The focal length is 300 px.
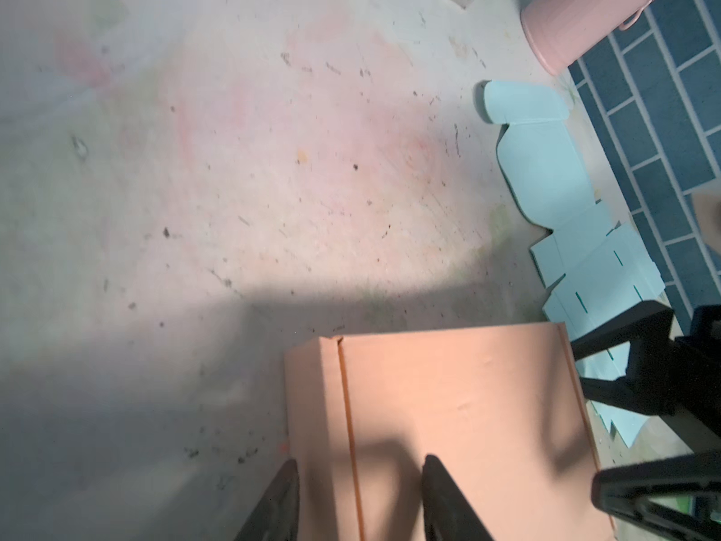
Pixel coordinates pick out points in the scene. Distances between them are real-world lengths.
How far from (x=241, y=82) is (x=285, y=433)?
15.1 cm

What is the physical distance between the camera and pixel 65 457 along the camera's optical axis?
0.08 m

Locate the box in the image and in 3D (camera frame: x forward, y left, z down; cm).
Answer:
(452, 411), at (10.5, -3.3, 4.8)

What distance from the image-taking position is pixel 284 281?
5.25 inches

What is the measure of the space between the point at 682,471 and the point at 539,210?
8.72 inches

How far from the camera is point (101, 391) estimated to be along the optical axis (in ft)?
0.30

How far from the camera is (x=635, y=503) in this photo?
0.400 ft

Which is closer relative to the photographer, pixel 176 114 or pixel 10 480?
pixel 10 480

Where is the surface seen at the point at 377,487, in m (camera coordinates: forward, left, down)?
(0.084, -0.005, 0.059)

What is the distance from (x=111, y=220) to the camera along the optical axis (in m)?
0.11

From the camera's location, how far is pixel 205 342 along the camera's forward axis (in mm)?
109

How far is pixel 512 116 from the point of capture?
311mm

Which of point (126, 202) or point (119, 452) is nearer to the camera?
point (119, 452)

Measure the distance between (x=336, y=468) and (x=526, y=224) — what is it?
0.26 m

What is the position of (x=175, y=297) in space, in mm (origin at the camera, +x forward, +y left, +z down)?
(109, 67, 9)

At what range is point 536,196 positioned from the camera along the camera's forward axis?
29.7 cm

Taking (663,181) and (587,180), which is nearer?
(587,180)

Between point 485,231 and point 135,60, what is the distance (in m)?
0.22
